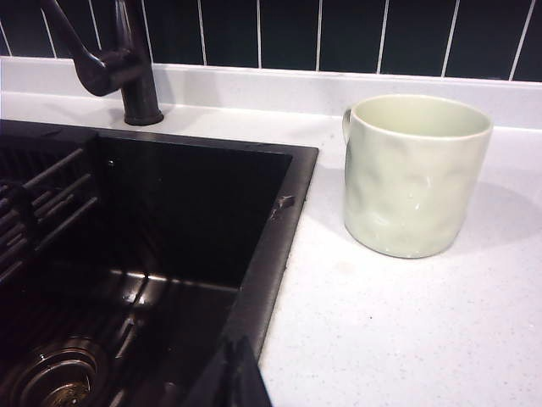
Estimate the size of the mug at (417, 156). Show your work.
Physical span ≈ 12.1 cm
Endpoints: (417, 95), (417, 257)
Span in pixels = 257 - 95 = 162 px
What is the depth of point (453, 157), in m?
0.227
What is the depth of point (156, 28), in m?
0.527
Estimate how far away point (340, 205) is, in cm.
33.6
